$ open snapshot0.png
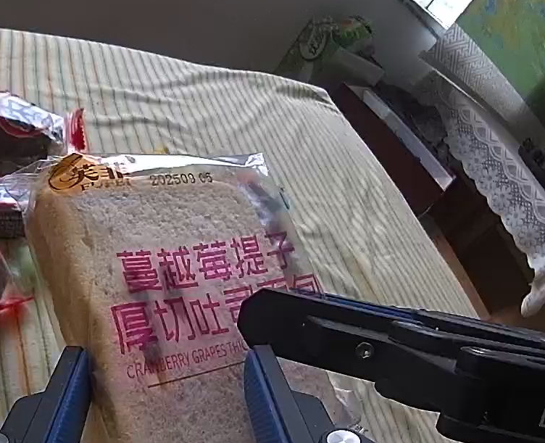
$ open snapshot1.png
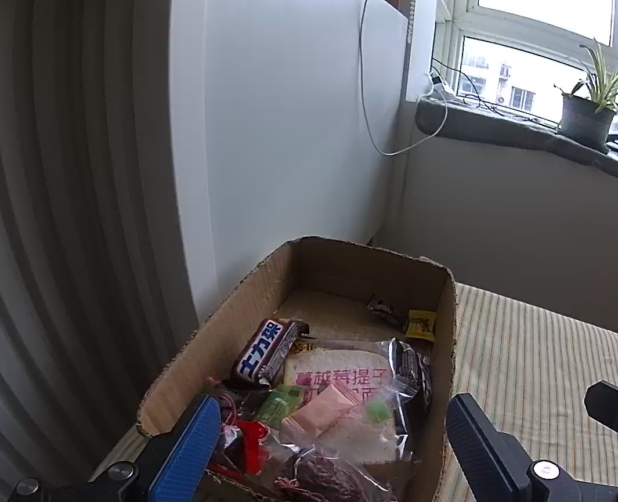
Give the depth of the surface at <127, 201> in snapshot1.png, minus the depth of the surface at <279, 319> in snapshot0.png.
15.5 cm
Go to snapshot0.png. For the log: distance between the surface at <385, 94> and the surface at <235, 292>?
107.2 cm
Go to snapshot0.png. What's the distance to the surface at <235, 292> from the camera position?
13.0 cm
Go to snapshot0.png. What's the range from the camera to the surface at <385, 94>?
109.7 cm
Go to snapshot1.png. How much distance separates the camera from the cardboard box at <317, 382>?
22.3 cm
